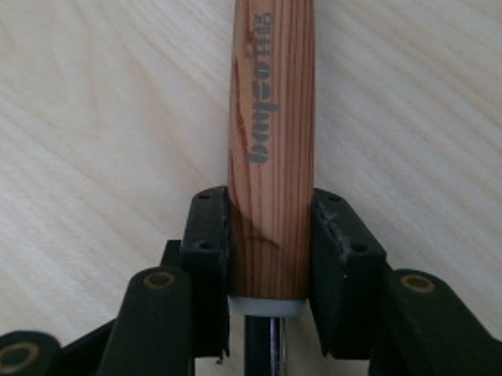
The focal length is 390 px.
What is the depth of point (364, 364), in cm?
10.9
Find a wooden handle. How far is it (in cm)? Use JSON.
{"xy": [273, 36], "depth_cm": 8.4}
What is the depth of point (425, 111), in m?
0.12
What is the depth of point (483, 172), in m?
0.11
